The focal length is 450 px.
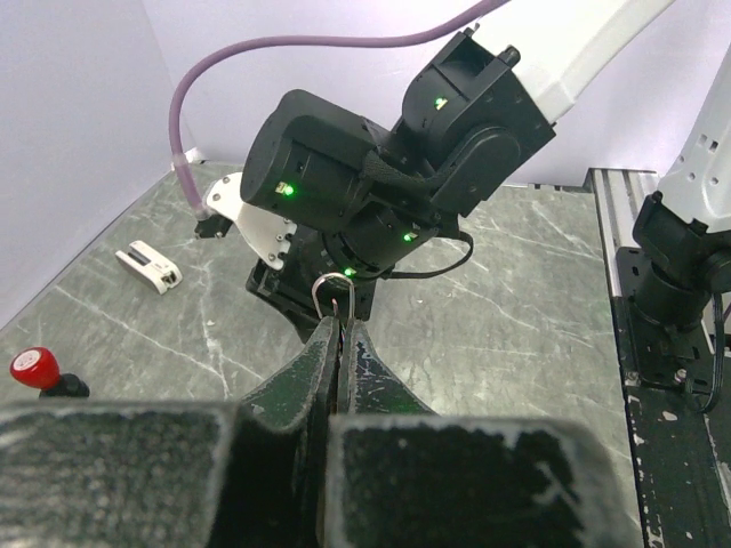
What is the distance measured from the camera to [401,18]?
0.615m

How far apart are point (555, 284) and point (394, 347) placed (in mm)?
211

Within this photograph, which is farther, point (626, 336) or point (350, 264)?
point (626, 336)

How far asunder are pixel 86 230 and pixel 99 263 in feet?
0.281

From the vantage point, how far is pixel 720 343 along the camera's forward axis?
17.16 inches

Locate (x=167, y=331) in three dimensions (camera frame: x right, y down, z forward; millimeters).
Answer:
(-234, 65, 528)

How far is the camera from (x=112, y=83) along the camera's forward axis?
0.673 metres

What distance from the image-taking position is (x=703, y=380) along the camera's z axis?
0.416 meters

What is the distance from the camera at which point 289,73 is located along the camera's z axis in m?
0.712

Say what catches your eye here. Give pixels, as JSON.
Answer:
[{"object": "keyring", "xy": [334, 292]}]

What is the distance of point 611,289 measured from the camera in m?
0.518

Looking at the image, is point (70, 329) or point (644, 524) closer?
point (644, 524)

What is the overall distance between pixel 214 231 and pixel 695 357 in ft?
1.523

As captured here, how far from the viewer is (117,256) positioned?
598mm

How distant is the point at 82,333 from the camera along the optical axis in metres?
0.537

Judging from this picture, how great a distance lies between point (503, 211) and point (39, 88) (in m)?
0.640

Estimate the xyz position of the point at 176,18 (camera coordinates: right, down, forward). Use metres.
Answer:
(-0.297, -0.408, 0.699)

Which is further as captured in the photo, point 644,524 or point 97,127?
point 97,127
